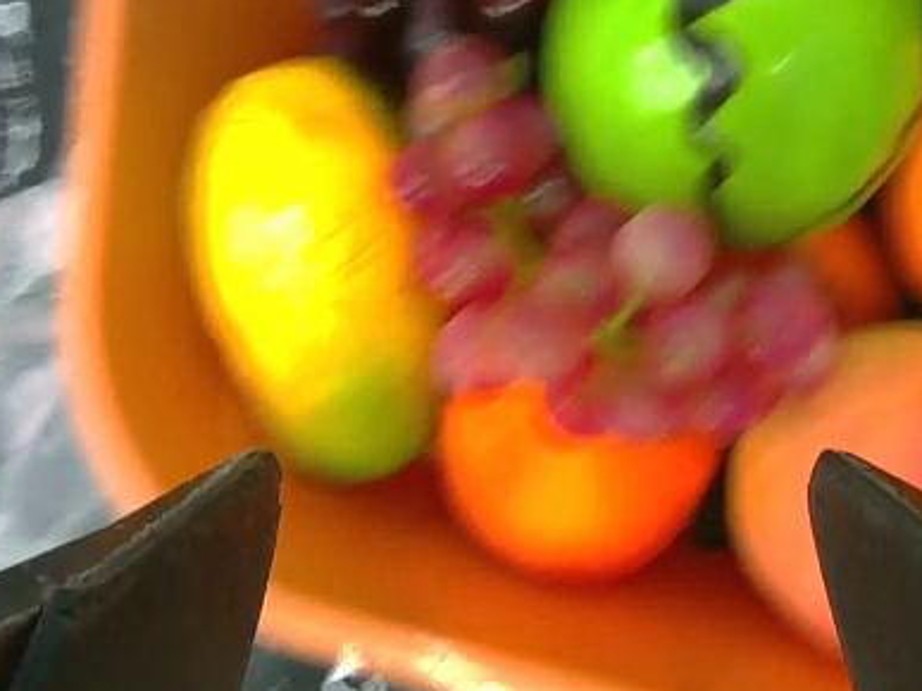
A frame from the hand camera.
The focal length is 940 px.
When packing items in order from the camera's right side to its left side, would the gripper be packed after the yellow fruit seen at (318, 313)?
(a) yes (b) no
b
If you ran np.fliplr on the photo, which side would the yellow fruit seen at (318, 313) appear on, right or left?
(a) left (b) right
b
